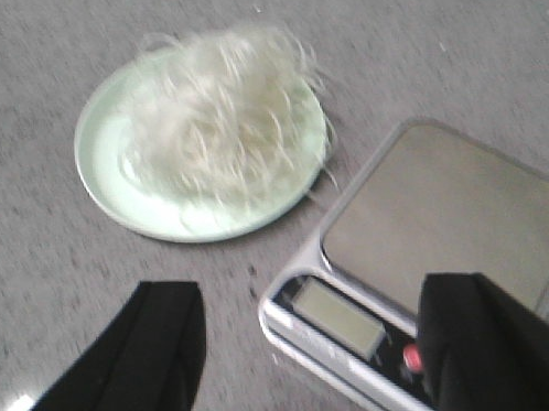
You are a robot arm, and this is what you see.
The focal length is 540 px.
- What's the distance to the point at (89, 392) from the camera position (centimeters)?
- About 8.6 cm.
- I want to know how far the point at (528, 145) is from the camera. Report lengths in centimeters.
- About 42.6 cm.
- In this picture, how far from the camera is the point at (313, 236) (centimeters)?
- About 36.4 cm.
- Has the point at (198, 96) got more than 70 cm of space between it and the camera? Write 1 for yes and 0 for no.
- 0
